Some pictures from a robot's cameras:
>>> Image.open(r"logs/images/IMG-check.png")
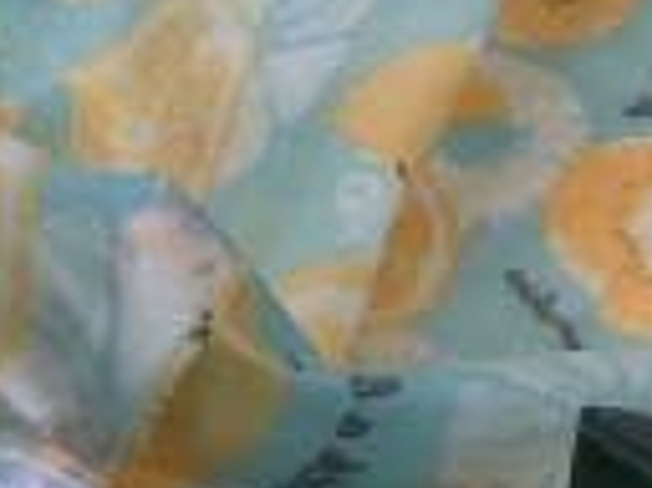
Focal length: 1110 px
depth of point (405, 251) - 8.0 inches
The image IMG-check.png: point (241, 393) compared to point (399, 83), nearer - Point (241, 393)
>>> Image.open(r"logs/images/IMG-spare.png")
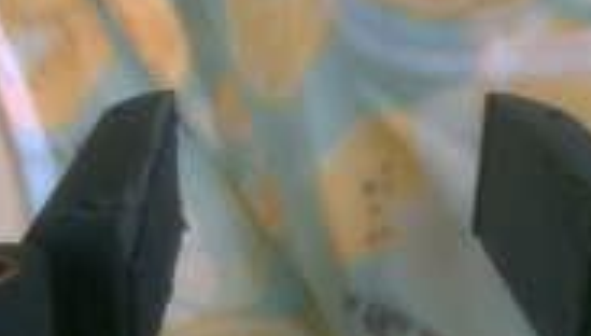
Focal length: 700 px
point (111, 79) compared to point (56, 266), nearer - Point (56, 266)
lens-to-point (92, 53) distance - 7.5 inches
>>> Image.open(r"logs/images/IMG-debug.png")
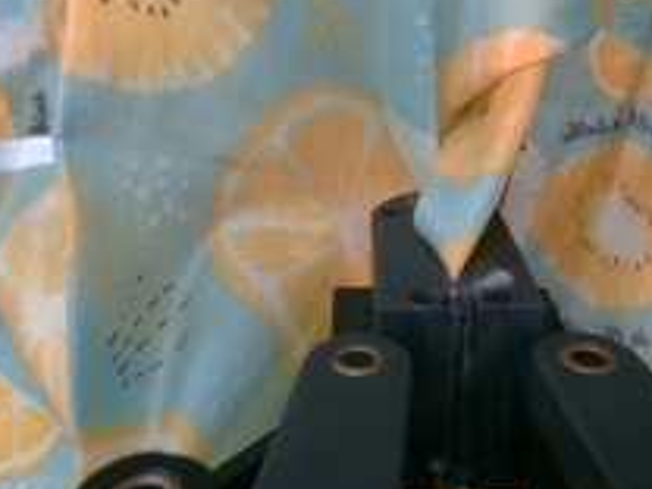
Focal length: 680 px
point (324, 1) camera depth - 4.5 inches
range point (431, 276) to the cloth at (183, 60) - 2.5 inches
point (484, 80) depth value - 3.6 inches
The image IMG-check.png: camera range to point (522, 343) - 7.8 inches
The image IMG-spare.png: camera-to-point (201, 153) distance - 7.2 inches
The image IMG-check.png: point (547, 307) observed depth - 8.0 inches
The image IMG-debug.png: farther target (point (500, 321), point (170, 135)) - Point (170, 135)
